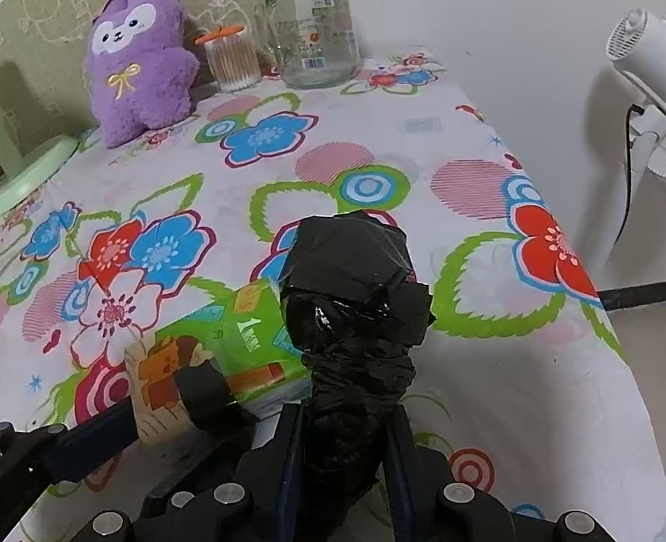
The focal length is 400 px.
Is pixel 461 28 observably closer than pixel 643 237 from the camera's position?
Yes

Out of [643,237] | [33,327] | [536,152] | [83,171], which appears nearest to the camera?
[33,327]

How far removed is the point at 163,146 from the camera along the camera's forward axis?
0.360 meters

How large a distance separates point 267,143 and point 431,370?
0.232 meters

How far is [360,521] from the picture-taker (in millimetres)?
113

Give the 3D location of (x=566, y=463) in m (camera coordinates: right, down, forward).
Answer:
(0.083, 0.066, 0.111)

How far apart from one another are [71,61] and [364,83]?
0.442 metres

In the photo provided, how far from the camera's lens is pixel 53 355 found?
0.634ft

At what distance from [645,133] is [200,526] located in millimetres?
587

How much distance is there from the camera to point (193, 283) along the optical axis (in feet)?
0.684

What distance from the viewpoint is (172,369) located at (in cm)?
13.7

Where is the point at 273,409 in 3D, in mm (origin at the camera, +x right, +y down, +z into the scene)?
(-22, 49, 136)

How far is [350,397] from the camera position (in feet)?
0.332

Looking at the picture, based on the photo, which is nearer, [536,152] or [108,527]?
[108,527]

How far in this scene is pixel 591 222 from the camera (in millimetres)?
684

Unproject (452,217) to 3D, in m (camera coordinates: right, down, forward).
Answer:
(0.064, -0.030, 0.208)

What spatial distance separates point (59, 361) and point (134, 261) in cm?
8.0

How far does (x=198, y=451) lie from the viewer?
132mm

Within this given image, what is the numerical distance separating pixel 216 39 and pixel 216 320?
34.6 cm

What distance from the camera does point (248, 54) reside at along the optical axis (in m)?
0.414

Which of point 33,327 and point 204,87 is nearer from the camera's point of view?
point 33,327

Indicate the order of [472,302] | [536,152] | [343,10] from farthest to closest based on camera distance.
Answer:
[536,152] > [343,10] > [472,302]

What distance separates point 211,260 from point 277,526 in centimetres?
17.2
